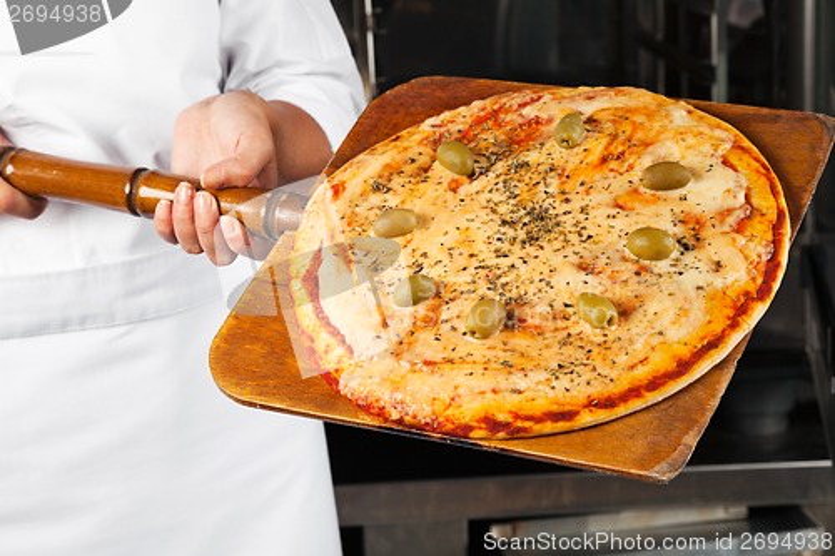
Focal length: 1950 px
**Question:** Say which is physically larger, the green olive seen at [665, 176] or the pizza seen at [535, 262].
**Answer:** The pizza.

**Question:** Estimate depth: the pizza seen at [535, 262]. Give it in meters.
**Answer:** Around 1.13 metres.

